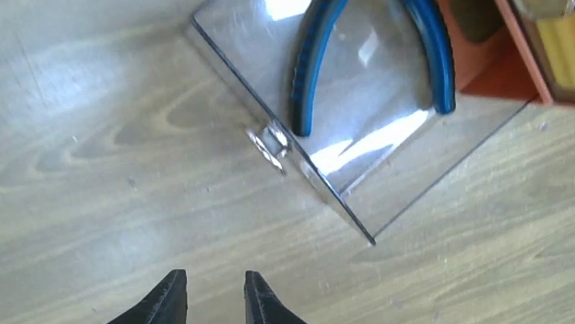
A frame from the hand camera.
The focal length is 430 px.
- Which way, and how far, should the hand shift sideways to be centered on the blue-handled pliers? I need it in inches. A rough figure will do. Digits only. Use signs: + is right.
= +2
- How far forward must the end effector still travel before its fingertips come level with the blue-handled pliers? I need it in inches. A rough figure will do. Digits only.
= 6
